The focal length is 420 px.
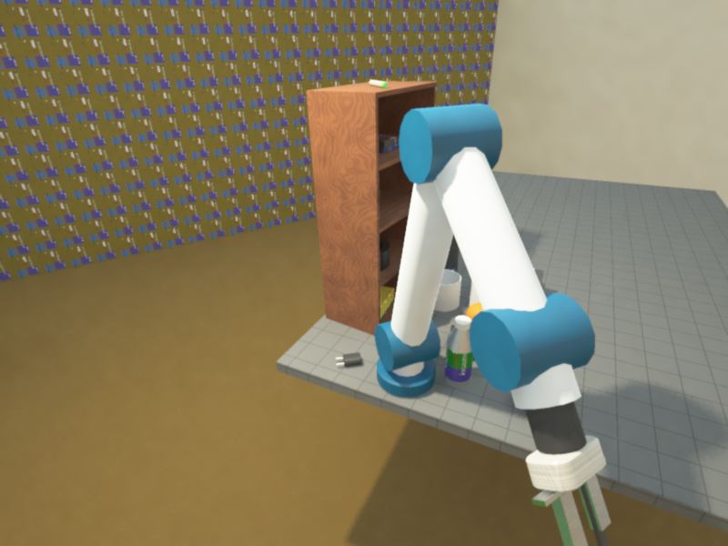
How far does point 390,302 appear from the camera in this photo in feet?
3.62

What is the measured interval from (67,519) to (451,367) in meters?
1.58

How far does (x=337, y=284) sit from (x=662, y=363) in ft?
2.41

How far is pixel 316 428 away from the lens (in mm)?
1837

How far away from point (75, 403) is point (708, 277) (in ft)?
8.54

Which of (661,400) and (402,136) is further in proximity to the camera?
(661,400)

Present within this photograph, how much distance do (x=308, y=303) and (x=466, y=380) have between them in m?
1.99

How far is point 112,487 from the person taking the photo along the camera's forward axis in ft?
5.29

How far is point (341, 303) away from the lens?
1025mm

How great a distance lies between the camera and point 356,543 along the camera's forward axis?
4.598 ft

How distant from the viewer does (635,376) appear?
86.1 cm

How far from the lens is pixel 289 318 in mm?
2605

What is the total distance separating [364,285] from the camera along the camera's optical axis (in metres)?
0.96

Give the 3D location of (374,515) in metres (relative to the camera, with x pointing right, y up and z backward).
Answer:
(0.037, -0.867, -1.484)

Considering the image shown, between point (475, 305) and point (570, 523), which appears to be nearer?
point (570, 523)

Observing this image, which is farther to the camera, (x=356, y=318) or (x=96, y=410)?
(x=96, y=410)

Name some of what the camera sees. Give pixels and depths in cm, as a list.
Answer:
- plug (350, 359): 90.4 cm
- bottle (459, 354): 80.7 cm

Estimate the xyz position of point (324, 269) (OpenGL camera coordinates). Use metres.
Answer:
(-0.096, 0.008, -1.009)
